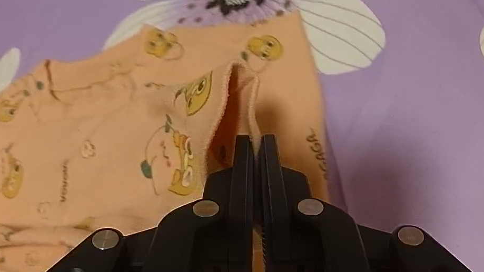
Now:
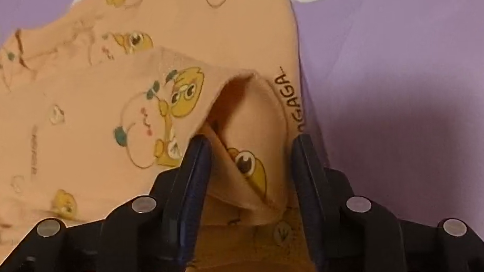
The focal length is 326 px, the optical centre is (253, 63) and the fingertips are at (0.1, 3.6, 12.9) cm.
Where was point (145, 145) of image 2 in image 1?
[185, 186]
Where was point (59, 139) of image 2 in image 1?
[91, 173]
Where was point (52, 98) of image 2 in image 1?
[86, 134]
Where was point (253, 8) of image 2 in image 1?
[289, 78]
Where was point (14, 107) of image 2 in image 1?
[44, 137]
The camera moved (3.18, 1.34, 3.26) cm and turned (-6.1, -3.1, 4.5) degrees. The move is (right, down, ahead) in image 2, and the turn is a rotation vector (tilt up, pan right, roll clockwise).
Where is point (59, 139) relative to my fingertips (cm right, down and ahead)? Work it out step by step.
In image 1: (91, 173)
Lens distortion: too large to triangulate
Estimated depth: about 17.0 cm
Right of the camera: about -11.9 cm
Down from the camera: about 4.7 cm
Offset = (right, down, depth) - fingertips = (-11.9, 4.7, 17.0) - (0.1, 3.6, 12.9) = (-12.0, 1.1, 4.1) cm
Between the fingers? no
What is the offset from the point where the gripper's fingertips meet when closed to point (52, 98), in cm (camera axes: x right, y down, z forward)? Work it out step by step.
In image 1: (86, 134)
Lens distortion: too large to triangulate
Estimated depth: about 18.6 cm
Right of the camera: about -13.3 cm
Down from the camera: about 2.4 cm
Offset = (right, down, depth) - fingertips = (-13.3, 2.4, 18.6) - (0.1, 3.6, 12.9) = (-13.4, -1.2, 5.7) cm
Between the fingers? no
